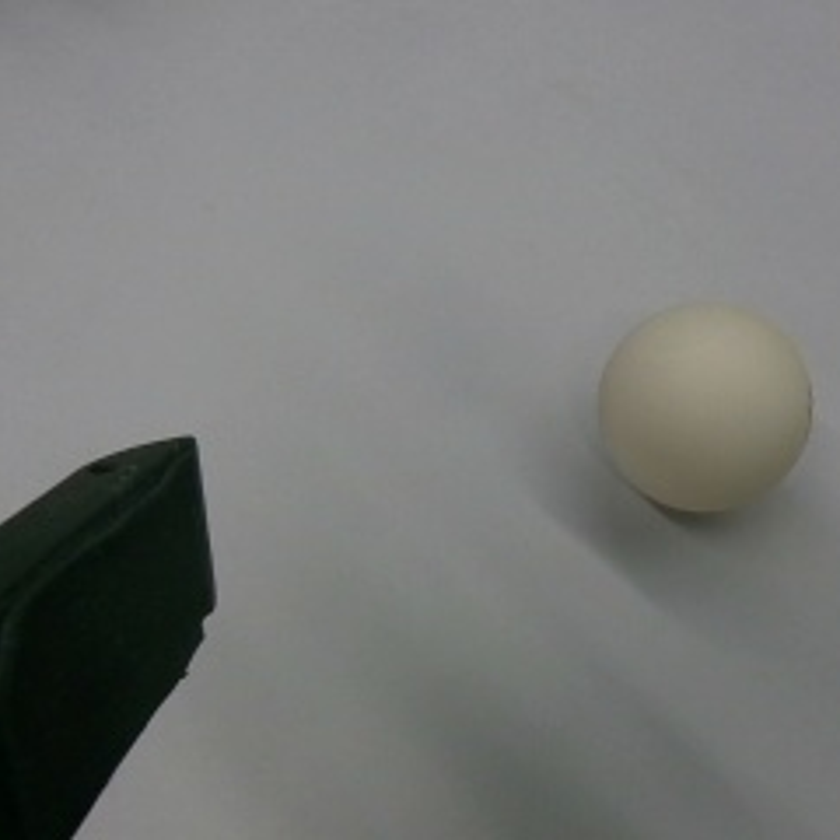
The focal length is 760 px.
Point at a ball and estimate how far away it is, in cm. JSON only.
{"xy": [708, 390], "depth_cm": 13.0}
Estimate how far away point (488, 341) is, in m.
0.174
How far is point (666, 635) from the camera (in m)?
0.142
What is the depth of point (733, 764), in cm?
13.2
